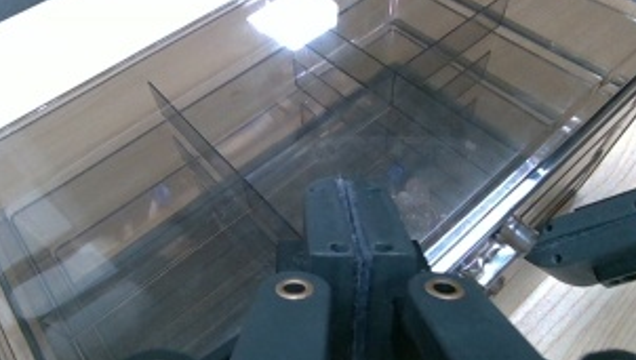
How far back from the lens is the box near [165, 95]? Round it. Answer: about 0.18 metres
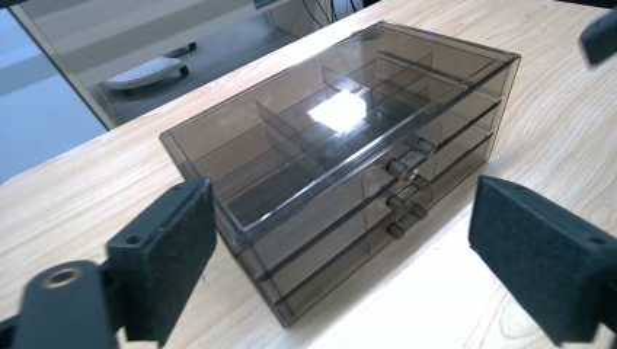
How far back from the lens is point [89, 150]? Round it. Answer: about 0.42 metres
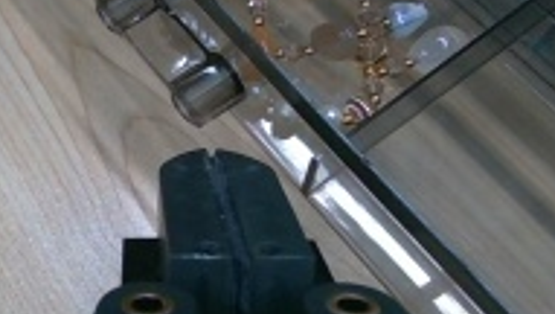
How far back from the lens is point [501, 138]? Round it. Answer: about 0.17 metres
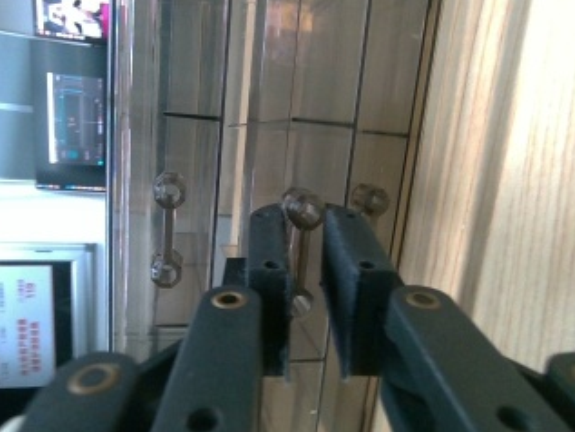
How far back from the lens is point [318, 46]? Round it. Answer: about 0.13 metres
